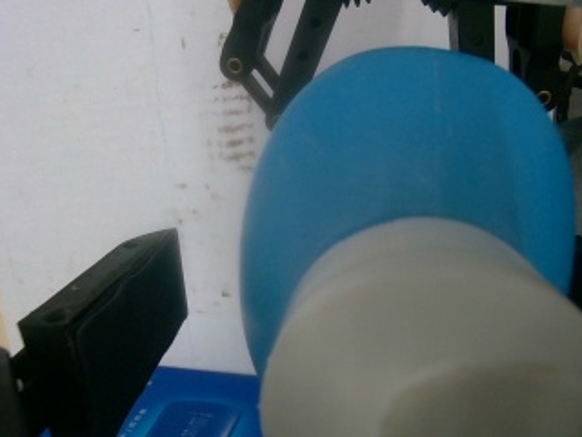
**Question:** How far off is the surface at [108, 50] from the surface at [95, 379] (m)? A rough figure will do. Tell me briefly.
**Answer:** Looks like 0.32 m.

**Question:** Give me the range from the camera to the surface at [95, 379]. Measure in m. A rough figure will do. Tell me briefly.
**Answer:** Its depth is about 0.07 m.

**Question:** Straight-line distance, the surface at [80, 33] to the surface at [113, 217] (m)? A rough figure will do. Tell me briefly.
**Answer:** The distance is about 0.15 m.

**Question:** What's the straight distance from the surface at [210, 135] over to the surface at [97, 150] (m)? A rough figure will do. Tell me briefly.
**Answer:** Somewhere around 0.10 m.

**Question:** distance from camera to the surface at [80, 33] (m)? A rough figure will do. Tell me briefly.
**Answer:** Its depth is about 0.32 m.

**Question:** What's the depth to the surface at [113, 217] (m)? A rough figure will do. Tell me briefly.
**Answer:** The surface at [113, 217] sits about 0.37 m away.

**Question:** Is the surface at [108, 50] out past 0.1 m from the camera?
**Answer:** yes

